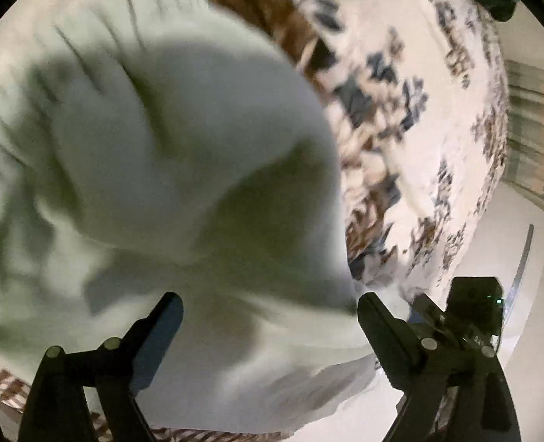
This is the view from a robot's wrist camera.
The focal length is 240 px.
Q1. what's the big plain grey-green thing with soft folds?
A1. a piece of fabric, maybe a blanket or garment

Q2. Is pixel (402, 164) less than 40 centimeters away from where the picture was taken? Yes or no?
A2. Yes

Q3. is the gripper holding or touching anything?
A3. the gripper on the right seems to be pinching the edge of the grey-green fabric.

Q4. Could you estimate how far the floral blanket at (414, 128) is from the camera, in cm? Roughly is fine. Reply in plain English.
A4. The floral blanket at (414, 128) sits about 25 centimeters away.

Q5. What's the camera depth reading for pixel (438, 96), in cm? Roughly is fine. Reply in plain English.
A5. 27 centimeters.

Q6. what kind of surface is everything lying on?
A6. floral-patterned fabric, like bedding

